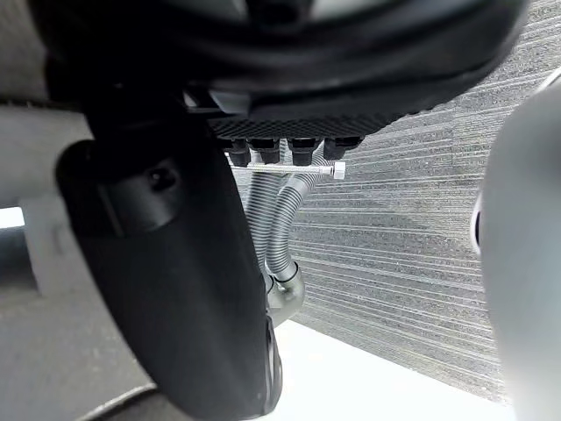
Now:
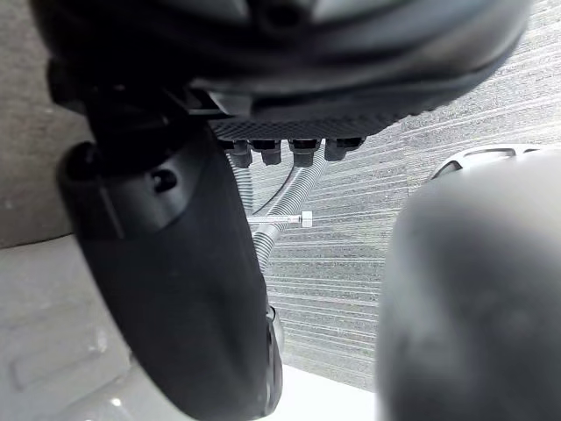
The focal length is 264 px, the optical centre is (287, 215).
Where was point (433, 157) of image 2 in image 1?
[486, 120]
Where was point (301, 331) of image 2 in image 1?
[320, 295]
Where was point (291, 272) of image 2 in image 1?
[316, 237]
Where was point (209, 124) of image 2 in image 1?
on the gripper
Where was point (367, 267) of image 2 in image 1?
[396, 237]
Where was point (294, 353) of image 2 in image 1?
[312, 315]
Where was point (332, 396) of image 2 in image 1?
[346, 358]
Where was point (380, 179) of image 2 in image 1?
[423, 143]
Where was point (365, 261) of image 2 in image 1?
[395, 231]
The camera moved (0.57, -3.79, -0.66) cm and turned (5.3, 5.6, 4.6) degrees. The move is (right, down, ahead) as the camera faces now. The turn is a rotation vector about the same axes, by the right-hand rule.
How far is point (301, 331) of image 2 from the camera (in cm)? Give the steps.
Same point in image 1: (320, 295)
Lens distortion: small
Corrected for the turn = (320, 295) rotated by (-5.3, -5.6, -4.6) degrees = (302, 320)
Parallax in y = 320 - 331 = -11 px
Pixels from centre = 320 - 215 = 105 px
Depth = (focal length * move down - pixels from centre * move ahead) / parallax = (264 * (-3.79) - 105 * (-0.66)) / (-11) = (-1000.56 - (-69.3)) / (-11) = -931.26 / (-11) = 84.7 cm
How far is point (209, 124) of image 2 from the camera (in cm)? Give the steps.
Same point in image 1: it moves with the camera, so can't triangulate
Estimated depth ~ 6.3 cm
